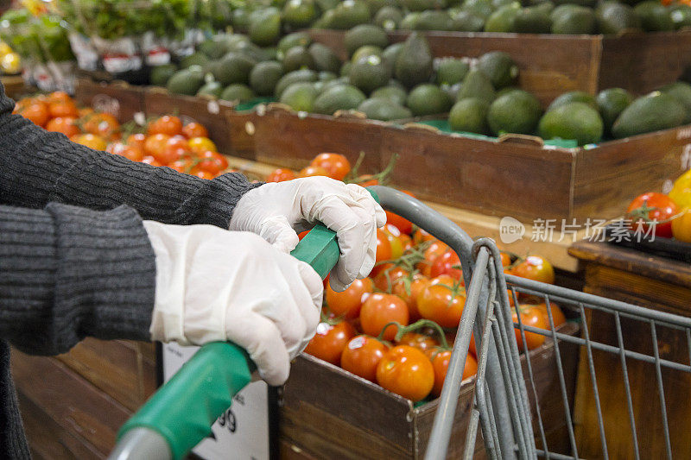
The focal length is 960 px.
(1) Measure the avocado at (649,116) for me, longest side. (in metres)
Solution: approximately 0.118 m
(2) Is the white latex glove at (232,293)'s width bigger than 0.08 m?
Solution: yes
(3) teleop here, will the red tomato at (406,373) fit between the pads at 0.1 m open?
Solution: yes
(4) I need the width of the avocado at (649,116). (in metres)
Solution: approximately 0.057 m
